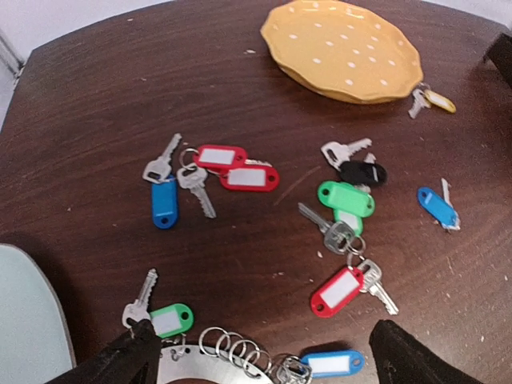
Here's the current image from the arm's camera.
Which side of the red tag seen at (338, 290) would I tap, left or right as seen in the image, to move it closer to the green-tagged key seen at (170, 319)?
right
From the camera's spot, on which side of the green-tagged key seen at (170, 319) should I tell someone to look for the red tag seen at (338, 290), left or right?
right
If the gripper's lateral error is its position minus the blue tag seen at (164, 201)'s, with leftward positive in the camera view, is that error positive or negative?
negative
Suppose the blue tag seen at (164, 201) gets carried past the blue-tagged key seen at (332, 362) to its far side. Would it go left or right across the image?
right
